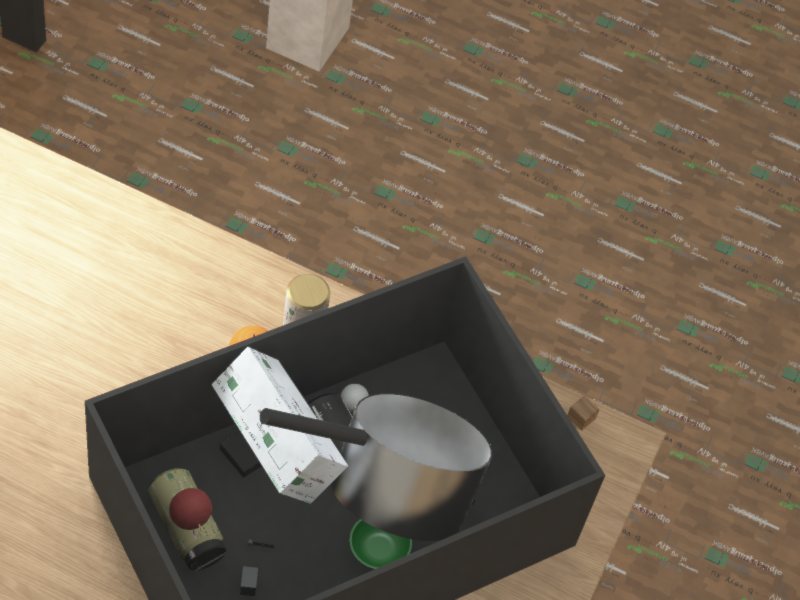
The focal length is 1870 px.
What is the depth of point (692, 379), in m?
4.009
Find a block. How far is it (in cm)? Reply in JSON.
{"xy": [240, 454], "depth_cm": 275.0}
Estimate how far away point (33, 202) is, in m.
2.985
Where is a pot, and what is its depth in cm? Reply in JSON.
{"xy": [396, 478], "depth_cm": 248.7}
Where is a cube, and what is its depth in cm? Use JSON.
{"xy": [583, 412], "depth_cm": 284.4}
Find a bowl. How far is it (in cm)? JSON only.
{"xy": [377, 545], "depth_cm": 271.0}
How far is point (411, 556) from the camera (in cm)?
247.0
